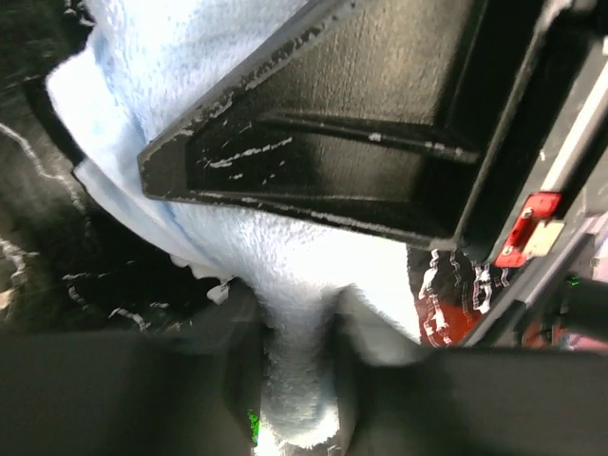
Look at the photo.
* **shallower of pixel (489, 95) and pixel (325, 235):** Pixel (489, 95)
* **shallower of pixel (129, 297) and pixel (568, 42):** Pixel (568, 42)
* **shallower of pixel (517, 215) and pixel (315, 321):** Pixel (517, 215)
* **range to pixel (253, 28):** 94 millimeters
* **real distance pixel (325, 235) to pixel (129, 297):** 76 millimeters
